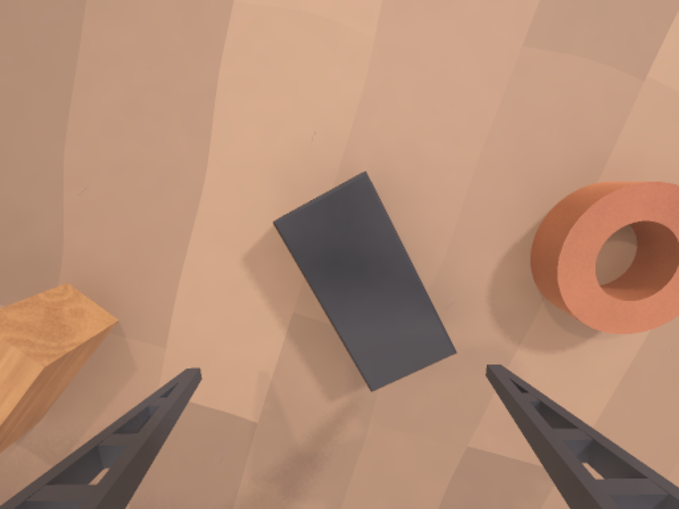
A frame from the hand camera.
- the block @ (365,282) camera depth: 128 mm.
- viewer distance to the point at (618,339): 155 mm.
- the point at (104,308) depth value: 154 mm.
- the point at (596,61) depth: 128 mm.
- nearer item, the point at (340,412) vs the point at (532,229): The point at (532,229).
